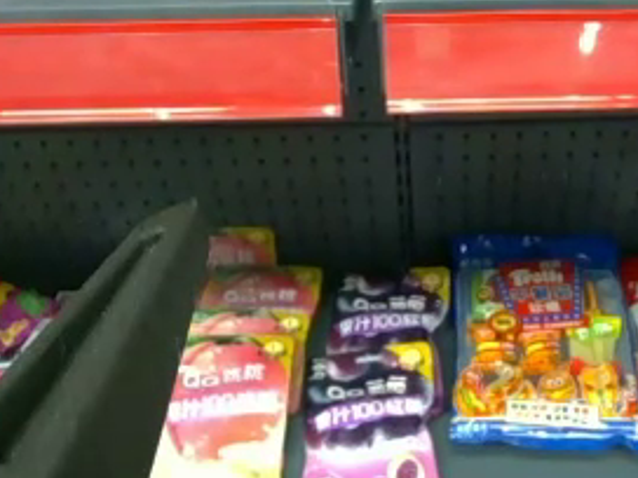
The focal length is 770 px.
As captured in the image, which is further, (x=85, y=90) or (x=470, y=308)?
(x=470, y=308)

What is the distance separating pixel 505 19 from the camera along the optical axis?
0.30 metres

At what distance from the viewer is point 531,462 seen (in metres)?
0.58

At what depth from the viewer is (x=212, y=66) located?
321mm

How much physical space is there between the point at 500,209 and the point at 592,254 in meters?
0.10

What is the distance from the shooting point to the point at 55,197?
2.526ft

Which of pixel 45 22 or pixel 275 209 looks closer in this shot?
pixel 45 22

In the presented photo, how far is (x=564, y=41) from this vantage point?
0.30m

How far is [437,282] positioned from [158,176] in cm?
27.7

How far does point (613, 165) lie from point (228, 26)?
48.4 centimetres

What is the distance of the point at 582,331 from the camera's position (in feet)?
2.09

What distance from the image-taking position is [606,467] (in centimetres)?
56.9

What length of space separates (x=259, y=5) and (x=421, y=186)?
43.1 cm

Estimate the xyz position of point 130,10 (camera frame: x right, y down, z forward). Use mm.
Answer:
(-71, -89, 321)

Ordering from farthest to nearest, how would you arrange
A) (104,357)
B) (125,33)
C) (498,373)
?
(498,373) → (125,33) → (104,357)

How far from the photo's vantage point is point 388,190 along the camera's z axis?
28.72 inches

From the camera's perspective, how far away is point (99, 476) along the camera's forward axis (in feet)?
0.30

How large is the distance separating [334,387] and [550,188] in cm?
27.8

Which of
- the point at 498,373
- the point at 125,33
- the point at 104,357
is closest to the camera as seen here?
the point at 104,357

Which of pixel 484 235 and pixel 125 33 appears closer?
pixel 125 33

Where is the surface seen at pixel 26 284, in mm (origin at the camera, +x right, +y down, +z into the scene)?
(-293, 49, 848)

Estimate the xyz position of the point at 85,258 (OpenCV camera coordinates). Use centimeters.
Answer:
(-22.8, 2.2, 82.1)

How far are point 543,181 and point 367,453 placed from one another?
0.30 m
